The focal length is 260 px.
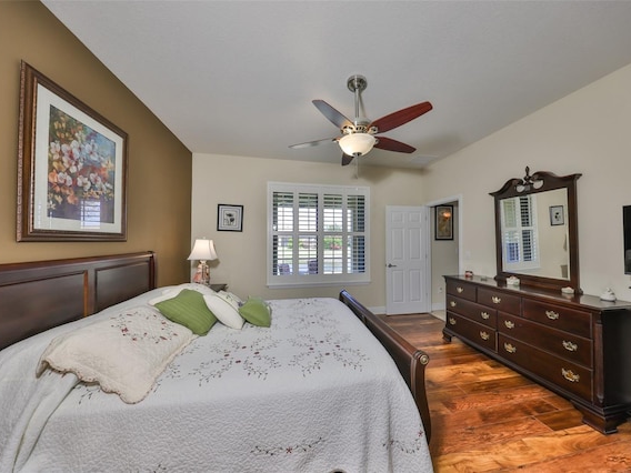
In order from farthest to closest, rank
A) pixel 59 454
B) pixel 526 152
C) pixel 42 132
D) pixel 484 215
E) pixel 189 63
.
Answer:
pixel 484 215, pixel 526 152, pixel 189 63, pixel 42 132, pixel 59 454

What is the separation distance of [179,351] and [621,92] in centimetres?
381

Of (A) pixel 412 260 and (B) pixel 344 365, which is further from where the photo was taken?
(A) pixel 412 260

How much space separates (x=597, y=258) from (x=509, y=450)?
5.98 feet

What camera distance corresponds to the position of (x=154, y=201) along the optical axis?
2843mm

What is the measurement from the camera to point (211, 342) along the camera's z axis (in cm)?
169

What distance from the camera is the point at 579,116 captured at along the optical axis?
2314 millimetres

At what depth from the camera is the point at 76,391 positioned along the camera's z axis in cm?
116

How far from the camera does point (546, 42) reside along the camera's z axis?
175 cm

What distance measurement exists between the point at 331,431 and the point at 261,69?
2.47 m

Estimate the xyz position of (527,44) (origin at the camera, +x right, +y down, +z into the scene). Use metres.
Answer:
(1.50, -1.36, 1.77)

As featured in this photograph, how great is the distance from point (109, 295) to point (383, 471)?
83.6 inches

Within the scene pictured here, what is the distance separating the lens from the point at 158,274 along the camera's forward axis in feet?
9.59

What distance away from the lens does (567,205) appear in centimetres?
240

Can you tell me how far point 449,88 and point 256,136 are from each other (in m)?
2.27

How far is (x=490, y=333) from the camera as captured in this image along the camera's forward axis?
2.71 m

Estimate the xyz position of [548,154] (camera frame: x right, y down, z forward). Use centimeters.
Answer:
(243, -85, 260)

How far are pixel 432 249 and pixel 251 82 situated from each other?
13.5ft

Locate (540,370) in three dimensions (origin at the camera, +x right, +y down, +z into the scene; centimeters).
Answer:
(197, 117, 218)

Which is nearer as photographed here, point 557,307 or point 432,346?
point 557,307

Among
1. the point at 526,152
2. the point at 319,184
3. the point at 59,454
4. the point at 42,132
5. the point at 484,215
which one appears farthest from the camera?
the point at 319,184

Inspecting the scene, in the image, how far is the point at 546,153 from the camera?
103 inches

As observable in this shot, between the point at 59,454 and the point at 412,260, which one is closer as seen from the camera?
the point at 59,454
